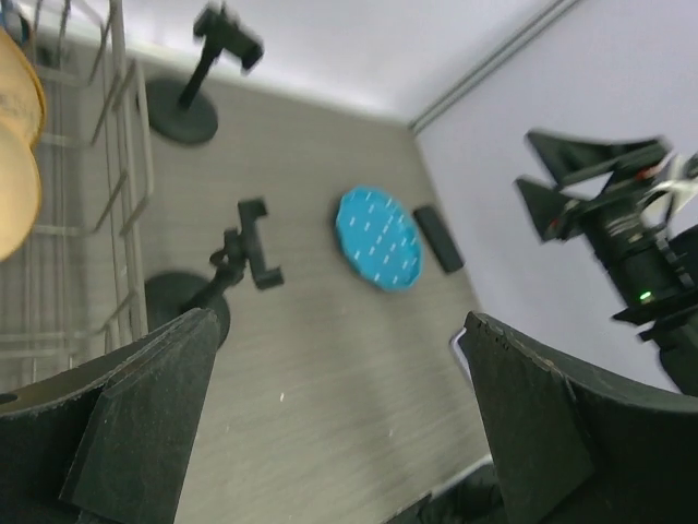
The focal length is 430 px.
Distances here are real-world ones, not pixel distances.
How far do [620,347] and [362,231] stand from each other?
0.501 meters

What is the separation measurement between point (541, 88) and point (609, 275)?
56.0 cm

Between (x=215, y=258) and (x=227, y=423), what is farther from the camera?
(x=227, y=423)

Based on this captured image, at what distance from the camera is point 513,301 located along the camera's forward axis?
89.3 cm

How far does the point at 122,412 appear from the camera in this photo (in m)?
0.085

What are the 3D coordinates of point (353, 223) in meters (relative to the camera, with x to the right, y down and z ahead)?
(0.006, -0.070, 0.737)

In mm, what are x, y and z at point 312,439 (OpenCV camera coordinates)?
(-48, 222, 542)

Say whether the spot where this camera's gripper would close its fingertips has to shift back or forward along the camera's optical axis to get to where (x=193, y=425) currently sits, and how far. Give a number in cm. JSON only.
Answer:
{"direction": "back", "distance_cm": 2.4}

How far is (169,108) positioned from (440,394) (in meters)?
0.603

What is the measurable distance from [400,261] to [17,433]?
735mm

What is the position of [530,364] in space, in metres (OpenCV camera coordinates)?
(0.041, 0.023, 0.098)

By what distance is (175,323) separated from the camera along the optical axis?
0.404 ft

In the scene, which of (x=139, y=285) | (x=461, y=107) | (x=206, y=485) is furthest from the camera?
(x=461, y=107)

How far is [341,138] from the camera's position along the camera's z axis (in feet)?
2.712

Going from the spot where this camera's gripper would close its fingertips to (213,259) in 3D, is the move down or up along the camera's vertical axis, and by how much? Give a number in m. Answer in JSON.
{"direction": "up", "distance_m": 0.022}

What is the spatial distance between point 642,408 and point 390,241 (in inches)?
28.45

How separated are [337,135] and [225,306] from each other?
43.9 centimetres

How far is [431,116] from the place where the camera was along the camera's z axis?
1.019 m

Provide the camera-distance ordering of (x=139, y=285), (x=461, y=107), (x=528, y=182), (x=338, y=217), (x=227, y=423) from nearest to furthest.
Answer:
(x=139, y=285), (x=227, y=423), (x=528, y=182), (x=338, y=217), (x=461, y=107)

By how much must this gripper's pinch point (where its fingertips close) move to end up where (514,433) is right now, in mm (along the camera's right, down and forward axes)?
(45, 25, -42)

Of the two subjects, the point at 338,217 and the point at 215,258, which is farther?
the point at 338,217

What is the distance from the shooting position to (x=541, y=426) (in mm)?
93

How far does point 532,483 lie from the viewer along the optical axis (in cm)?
9.7

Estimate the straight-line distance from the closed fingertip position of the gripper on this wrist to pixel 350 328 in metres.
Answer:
0.510

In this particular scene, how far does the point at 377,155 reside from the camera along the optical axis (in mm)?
879

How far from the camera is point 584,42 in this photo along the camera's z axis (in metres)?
0.782
